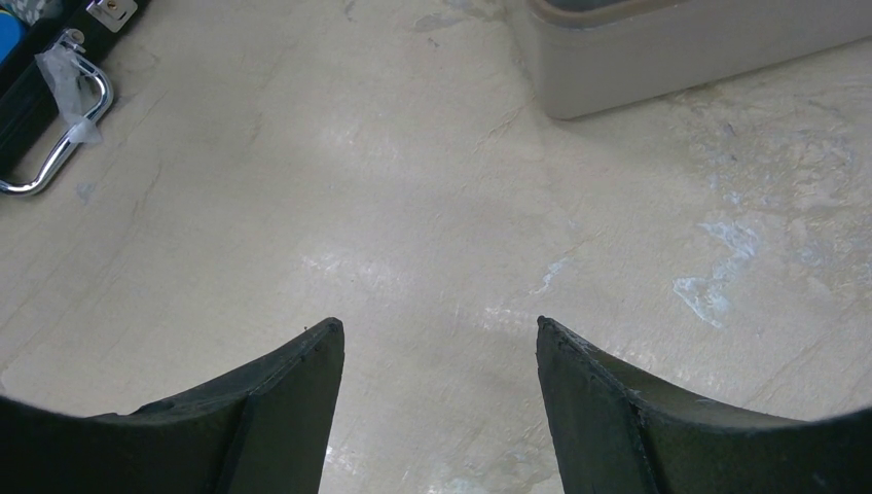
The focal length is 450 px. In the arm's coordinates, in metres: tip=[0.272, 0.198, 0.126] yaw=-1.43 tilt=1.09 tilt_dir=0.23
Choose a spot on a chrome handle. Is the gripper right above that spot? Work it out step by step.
Chrome handle: at (13, 189)
Spot straight below the gripper: (476, 351)
Offset right in the picture: about -0.324 m
Offset up in the picture: about 0.114 m
Picture right, in the arm's axes = (cos(yaw), sin(yaw)) = (cos(-1.43), sin(-1.43)) = (0.140, -0.990)
Picture up, in the arm's axes = (-sin(yaw), cos(yaw)) = (0.990, 0.140)
Move = offset right * picture right + offset up * picture up = -0.324 * (0.140, -0.990) + 0.114 * (0.990, 0.140) = (0.068, 0.337) m
New position = tip + move = (0.272, 0.198) + (0.068, 0.337) = (0.340, 0.535) m
Length of the move = sqrt(0.068^2 + 0.337^2) = 0.344 m
Lined up (within 0.02 m)? 0.344 >= 0.02, so no
